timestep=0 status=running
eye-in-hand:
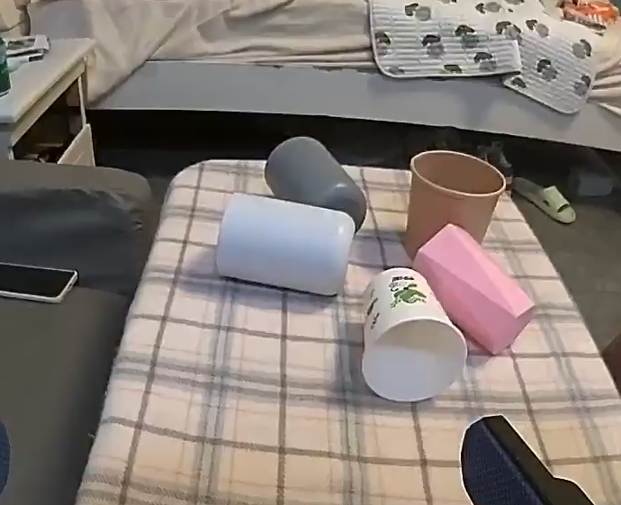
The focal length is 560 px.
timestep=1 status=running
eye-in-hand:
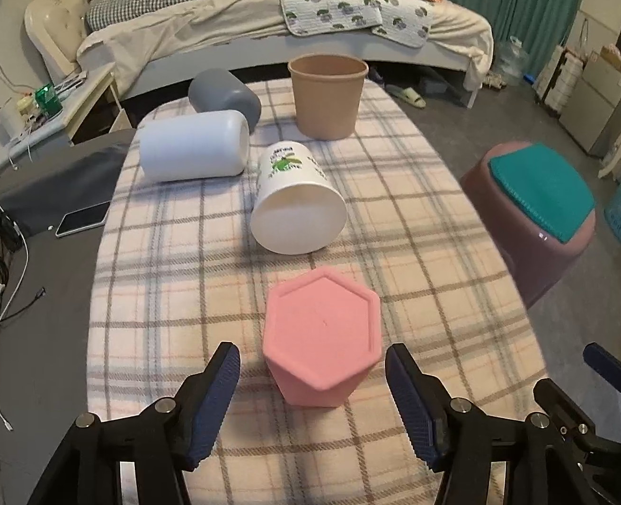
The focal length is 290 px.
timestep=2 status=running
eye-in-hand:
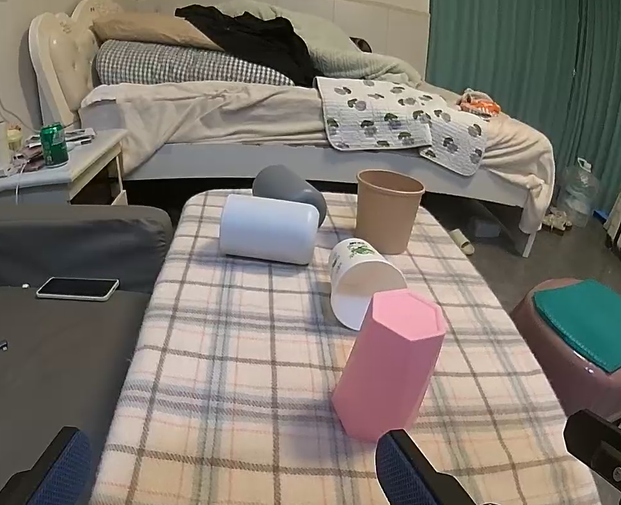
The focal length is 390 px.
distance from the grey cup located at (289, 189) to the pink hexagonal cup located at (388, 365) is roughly 12.5 inches
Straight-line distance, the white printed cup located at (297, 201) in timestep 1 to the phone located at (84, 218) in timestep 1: 23.7 inches.
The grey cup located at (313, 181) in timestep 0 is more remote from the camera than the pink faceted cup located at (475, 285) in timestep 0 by 3.4 inches.
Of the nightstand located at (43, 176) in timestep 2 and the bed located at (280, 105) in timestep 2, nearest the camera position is the nightstand.
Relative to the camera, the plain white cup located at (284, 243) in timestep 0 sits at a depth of 17.0 inches.
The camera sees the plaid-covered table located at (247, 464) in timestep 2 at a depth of 9.0 inches.
